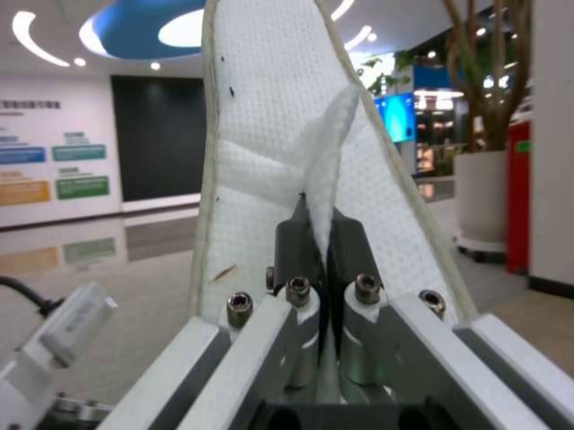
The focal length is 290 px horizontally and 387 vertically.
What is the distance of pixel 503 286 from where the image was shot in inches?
51.67

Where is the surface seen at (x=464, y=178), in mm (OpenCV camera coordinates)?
(1036, -161, 1674)

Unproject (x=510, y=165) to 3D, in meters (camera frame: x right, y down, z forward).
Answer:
(1.126, -0.189, 1.434)

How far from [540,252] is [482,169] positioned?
465mm

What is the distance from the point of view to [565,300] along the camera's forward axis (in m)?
1.13

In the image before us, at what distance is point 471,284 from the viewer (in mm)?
1375

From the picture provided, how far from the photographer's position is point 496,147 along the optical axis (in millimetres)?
1609

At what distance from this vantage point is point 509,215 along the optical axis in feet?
4.70

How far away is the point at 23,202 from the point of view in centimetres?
481.7

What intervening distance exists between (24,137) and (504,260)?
6933 millimetres

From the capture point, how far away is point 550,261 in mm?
1193

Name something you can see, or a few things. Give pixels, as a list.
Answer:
- slipper [269,120]

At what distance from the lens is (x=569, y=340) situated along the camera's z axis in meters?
0.91
